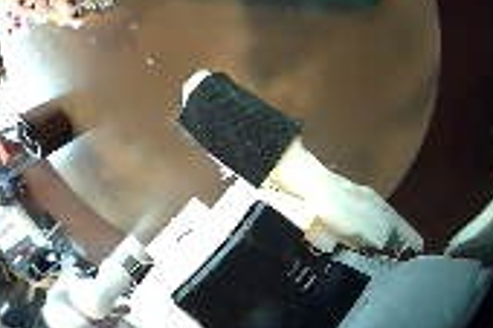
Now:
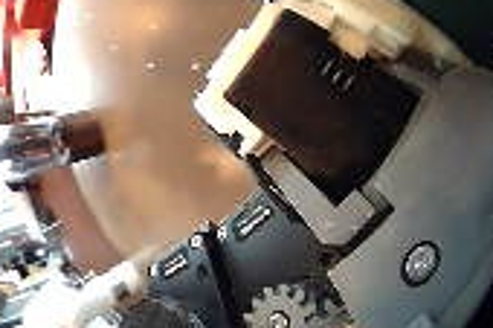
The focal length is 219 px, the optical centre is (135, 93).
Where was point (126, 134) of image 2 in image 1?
[91, 112]
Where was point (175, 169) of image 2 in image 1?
[144, 132]
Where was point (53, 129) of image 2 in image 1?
[19, 129]
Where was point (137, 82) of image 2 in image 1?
[87, 59]
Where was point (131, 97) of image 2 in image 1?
[86, 75]
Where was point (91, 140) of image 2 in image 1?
[58, 128]
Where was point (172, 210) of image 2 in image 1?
[153, 172]
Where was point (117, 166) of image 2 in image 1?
[93, 146]
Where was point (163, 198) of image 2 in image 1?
[142, 164]
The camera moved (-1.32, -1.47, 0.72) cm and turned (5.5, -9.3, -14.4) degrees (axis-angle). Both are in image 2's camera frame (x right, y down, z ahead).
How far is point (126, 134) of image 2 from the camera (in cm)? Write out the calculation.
Same point in image 1: (91, 112)
Lens distortion: small
With the camera's turn undone = (91, 112) rotated by (-5.5, 9.3, 14.4) degrees = (121, 126)
Shift in y = 126 - 134 = -8 px, too small to triangulate
Depth ≈ 42.7 cm
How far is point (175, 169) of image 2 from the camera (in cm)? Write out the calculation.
Same point in image 1: (144, 132)
Lens distortion: small
With the camera's turn undone = (144, 132) rotated by (-5.5, 9.3, 14.4) degrees = (167, 160)
Shift in y = 160 - 169 = -9 px, too small to triangulate
Depth ≈ 33.6 cm
